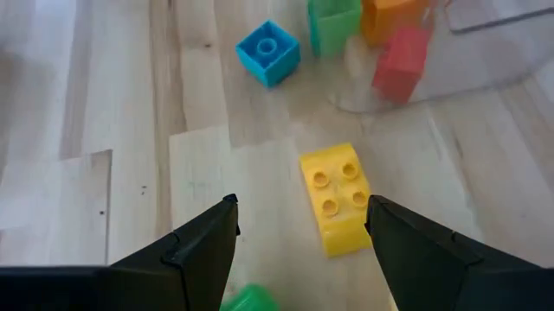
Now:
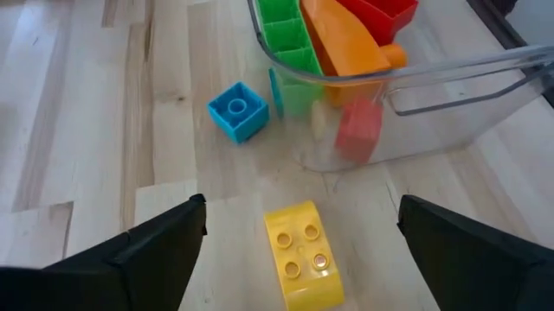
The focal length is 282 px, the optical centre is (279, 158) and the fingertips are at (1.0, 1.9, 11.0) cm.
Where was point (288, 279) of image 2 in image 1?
[326, 216]
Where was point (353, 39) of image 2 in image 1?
out of view
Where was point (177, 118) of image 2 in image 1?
[205, 65]
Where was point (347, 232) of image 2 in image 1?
[386, 173]
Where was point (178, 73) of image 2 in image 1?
[203, 18]
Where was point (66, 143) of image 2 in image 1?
[99, 95]
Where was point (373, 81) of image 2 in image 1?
out of view
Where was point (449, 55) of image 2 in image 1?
out of view
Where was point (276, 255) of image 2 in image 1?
[313, 193]
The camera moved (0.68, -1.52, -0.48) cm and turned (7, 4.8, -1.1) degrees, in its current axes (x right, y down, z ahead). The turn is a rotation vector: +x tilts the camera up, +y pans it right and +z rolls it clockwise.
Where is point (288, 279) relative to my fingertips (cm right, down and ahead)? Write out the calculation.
In image 1: (326, 216)
Lens distortion: small
Without the rotation = (326, 216) rotated by (-7, -4.8, 1.1) degrees = (302, 253)
Disparity in y = 253 − 279 = -26 px
Pixels from centre = 253 − 158 = 95 px
Depth = (focal length × move down − pixels from centre × move ahead) ÷ disparity = (282 × (-1.52) − 95 × (-0.48)) ÷ (-26) = (-428.64 − (-45.6)) ÷ (-26) = -383.04 ÷ (-26) = 14.7 cm
Right of the camera = (x − centre x) × depth ÷ focal length = (288 − 279) × 14.7 ÷ 282 = 0.5 cm
Down from the camera = (y − centre y) × depth ÷ focal length = (279 − 158) × 14.7 ÷ 282 = 6.3 cm
From the fingertips = (right, down, depth) − fingertips = (0.5, 6.3, 14.7) − (1.0, 1.9, 11.0) = (-0.5, 4.4, 3.7) cm
Is that point where the fingertips would close? no
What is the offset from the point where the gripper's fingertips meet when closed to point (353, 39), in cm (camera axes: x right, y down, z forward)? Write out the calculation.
In image 1: out of view, so can't triangulate
Depth by eye ≈ 20.3 cm
Right of the camera ≈ 5.4 cm
Down from the camera ≈ -8.7 cm
From the fingertips = (right, down, depth) − fingertips = (5.4, -8.7, 20.3) − (1.0, 1.9, 11.0) = (4.4, -10.6, 9.3) cm
Is that point where the fingertips would close? no
